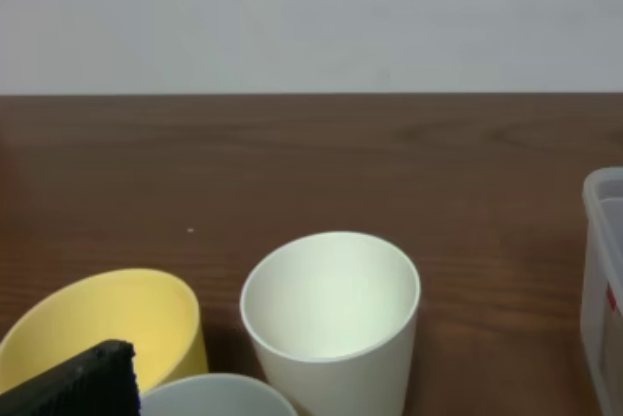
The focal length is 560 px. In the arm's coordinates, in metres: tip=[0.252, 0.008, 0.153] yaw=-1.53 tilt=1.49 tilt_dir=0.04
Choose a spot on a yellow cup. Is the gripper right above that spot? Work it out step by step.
Yellow cup: at (134, 305)
Spot straight below the gripper: below the image
Gap right in the image ≈ -0.123 m
Gap up in the image ≈ 0.125 m
Image right, in the arm's axes = (cos(yaw), sin(yaw)) = (cos(-1.53), sin(-1.53)) = (0.041, -0.999)
Image up, in the arm's axes = (-sin(yaw), cos(yaw)) = (0.999, 0.041)
Move = gap right × image right + gap up × image up = -0.123 × (0.041, -0.999) + 0.125 × (0.999, 0.041) = (0.120, 0.128) m
New position = tip + move = (0.252, 0.008) + (0.120, 0.128) = (0.372, 0.136) m
Length of the move = √(0.120² + 0.128²) = 0.175 m
Lined up (within 0.02 m)? 0.175 ≥ 0.02, so no
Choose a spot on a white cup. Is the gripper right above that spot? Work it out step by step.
White cup: at (331, 293)
Spot straight below the gripper: below the image
Gap right in the image ≈ -0.035 m
Gap up in the image ≈ 0.147 m
Image right, in the arm's axes = (cos(yaw), sin(yaw)) = (cos(-1.53), sin(-1.53)) = (0.041, -0.999)
Image up, in the arm's axes = (-sin(yaw), cos(yaw)) = (0.999, 0.041)
Move = gap right × image right + gap up × image up = -0.035 × (0.041, -0.999) + 0.147 × (0.999, 0.041) = (0.145, 0.041) m
New position = tip + move = (0.252, 0.008) + (0.145, 0.041) = (0.397, 0.049) m
Length of the move = √(0.145² + 0.041²) = 0.151 m
Lined up (within 0.02 m)? 0.151 ≥ 0.02, so no
